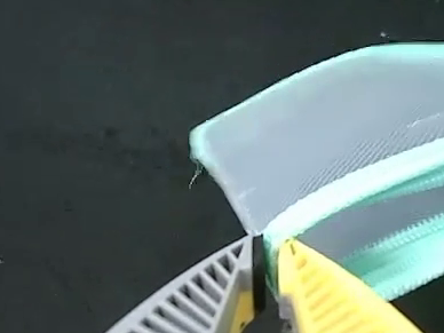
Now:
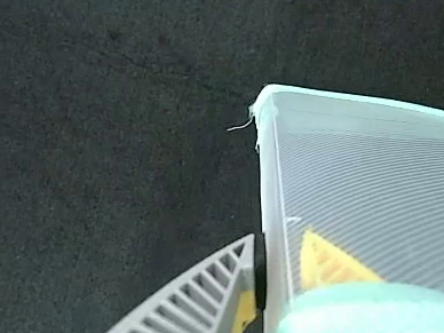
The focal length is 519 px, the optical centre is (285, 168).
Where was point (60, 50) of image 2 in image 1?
[63, 151]
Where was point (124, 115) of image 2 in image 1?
[122, 199]
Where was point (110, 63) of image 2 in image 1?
[108, 156]
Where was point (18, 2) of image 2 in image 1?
[26, 116]
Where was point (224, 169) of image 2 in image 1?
[218, 237]
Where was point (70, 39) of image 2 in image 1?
[72, 140]
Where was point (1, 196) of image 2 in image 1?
[8, 288]
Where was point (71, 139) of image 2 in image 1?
[74, 227]
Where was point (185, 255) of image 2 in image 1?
hidden
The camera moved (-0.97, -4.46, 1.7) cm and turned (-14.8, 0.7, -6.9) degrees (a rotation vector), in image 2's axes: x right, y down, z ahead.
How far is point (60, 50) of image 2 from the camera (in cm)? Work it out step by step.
In image 1: (63, 151)
Lens distortion: small
Corrected for the turn = (63, 151) rotated by (14.8, -0.7, 6.9) degrees = (56, -17)
Shift in y = -17 - 50 = -67 px
Pixels from centre = -17 - 168 = -185 px
Depth = (focal length · move down - pixels from centre · move ahead) / shift = (519 · (-4.46) - (-185) · 1.7) / (-67) = (-2314.74 - (-314.5)) / (-67) = -2000.24 / (-67) = 29.9 cm
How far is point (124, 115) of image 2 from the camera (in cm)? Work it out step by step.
In image 1: (122, 199)
Lens distortion: small
Corrected for the turn = (122, 199) rotated by (14.8, -0.7, 6.9) degrees = (117, 43)
Shift in y = 43 - 115 = -72 px
Pixels from centre = 43 - 168 = -125 px
Depth = (focal length · move down - pixels from centre · move ahead) / shift = (519 · (-4.46) - (-125) · 1.7) / (-72) = (-2314.74 - (-212.5)) / (-72) = -2102.24 / (-72) = 29.2 cm
